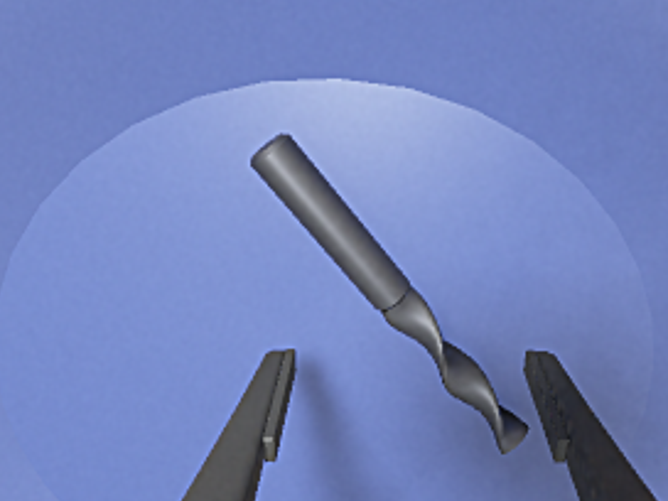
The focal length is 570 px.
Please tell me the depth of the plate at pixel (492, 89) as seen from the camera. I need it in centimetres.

Around 9.1 cm

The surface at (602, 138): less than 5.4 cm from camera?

No

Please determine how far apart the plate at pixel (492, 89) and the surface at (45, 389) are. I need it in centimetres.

Around 10.6 cm

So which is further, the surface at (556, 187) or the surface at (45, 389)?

The surface at (45, 389)

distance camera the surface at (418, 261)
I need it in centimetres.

Around 10.7 cm

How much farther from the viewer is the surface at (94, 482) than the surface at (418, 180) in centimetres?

Around 3.6 cm

